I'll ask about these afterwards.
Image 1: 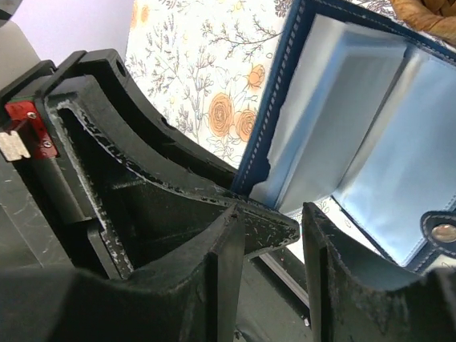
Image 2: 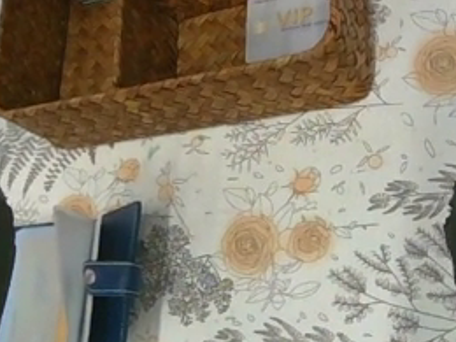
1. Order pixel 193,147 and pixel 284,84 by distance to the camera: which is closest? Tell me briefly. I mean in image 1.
The nearer one is pixel 284,84.
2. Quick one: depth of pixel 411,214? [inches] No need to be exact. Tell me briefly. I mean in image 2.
About 18 inches.
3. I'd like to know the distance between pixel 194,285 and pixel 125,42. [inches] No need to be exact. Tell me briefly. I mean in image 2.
Roughly 7 inches.
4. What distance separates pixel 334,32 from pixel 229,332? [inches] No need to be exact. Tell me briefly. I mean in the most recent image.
Straight line: 8 inches.
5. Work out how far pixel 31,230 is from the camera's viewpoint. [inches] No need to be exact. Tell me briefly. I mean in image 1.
5 inches, roughly.
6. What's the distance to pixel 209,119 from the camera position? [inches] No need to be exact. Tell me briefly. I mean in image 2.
Estimated at 21 inches.
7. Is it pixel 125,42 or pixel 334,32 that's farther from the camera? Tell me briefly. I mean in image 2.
Pixel 125,42.
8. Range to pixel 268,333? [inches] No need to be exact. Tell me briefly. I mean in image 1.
Somewhere near 10 inches.
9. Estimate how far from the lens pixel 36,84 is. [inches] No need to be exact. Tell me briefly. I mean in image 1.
About 5 inches.
